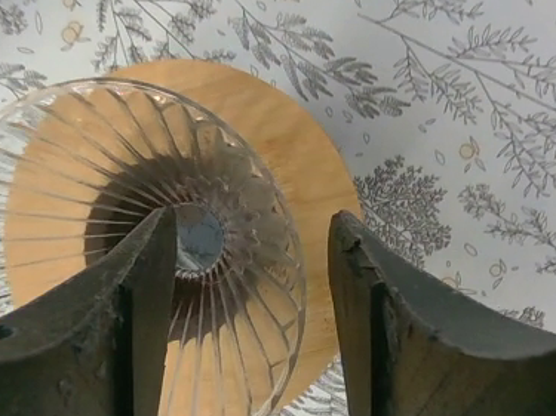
Which one is farther, camera-wise: the point at column 537, row 169 or the point at column 183, row 79? Tell me briefly.
Answer:
The point at column 537, row 169 is further.
Quick one: depth of the point at column 292, row 255? Tell me briefly.
Answer:
The depth is 17.6 cm.
The point at column 404, row 361 is how far from the camera? Tell me briefly.
Answer:
Close to 8.0 cm.
